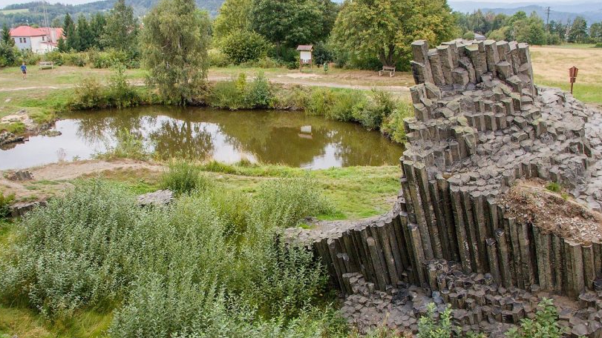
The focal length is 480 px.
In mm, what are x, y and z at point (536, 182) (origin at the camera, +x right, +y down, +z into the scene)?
(3411, 198, 7086)

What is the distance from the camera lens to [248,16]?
43944mm

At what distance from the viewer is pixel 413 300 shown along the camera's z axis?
7065 mm

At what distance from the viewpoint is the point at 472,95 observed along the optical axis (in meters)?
7.86

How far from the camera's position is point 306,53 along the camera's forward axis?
3673 centimetres

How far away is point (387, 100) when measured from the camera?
2480cm

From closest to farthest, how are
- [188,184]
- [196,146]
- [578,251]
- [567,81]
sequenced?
[578,251] < [188,184] < [196,146] < [567,81]

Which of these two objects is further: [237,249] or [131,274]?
[237,249]

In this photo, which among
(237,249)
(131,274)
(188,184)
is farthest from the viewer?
(188,184)

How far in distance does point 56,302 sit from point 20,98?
87.8ft

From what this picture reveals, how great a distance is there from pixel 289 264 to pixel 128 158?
10.4m

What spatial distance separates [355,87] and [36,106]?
1953 cm

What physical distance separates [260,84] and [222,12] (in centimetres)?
2317

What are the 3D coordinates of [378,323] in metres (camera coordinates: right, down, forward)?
(1.08, 2.16, 6.78)

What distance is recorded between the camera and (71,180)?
12863 millimetres

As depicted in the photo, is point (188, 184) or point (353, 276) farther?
point (188, 184)

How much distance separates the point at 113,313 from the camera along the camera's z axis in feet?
21.5

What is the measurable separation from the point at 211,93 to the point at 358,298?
2615 centimetres

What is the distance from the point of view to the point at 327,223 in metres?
10.1

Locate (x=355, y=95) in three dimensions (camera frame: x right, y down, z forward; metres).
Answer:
(3.12, -4.20, 27.46)

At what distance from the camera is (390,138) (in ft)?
77.5

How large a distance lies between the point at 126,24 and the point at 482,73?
148 ft

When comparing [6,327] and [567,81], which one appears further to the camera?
[567,81]
